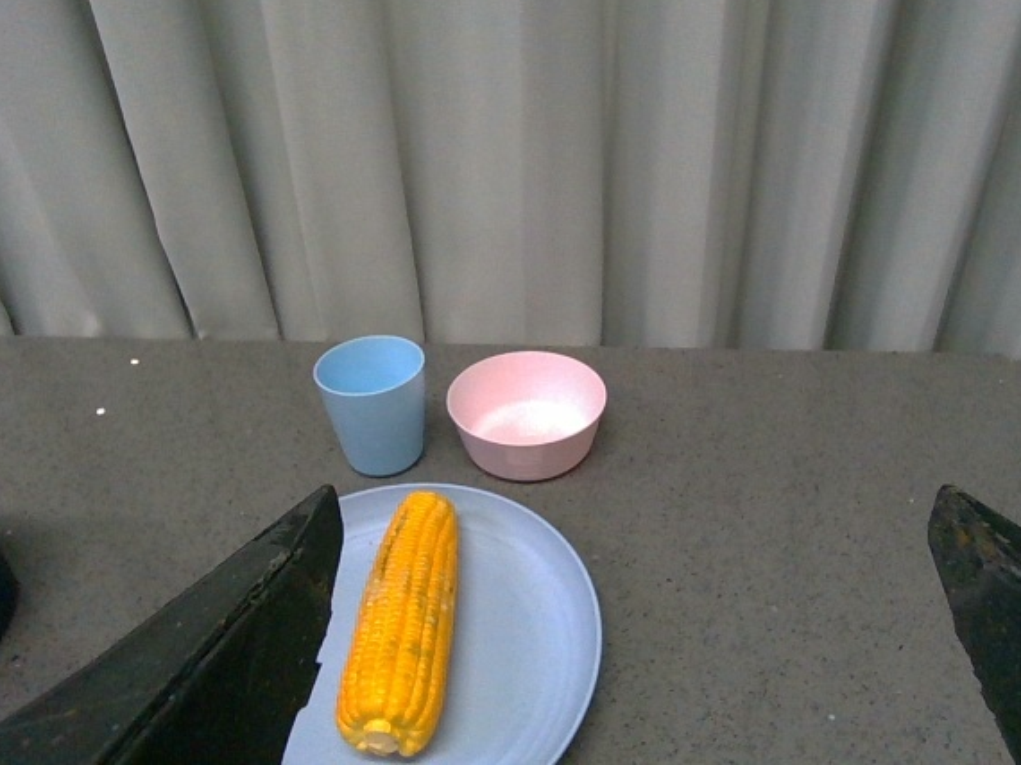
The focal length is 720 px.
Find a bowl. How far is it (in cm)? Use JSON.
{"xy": [523, 407], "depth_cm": 58.6}
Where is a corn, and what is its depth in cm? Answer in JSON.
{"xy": [393, 685], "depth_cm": 32.5}
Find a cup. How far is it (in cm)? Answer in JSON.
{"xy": [389, 441], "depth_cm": 50.7}
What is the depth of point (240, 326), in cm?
69.4
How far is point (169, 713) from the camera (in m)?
0.061
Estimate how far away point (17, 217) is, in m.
0.648
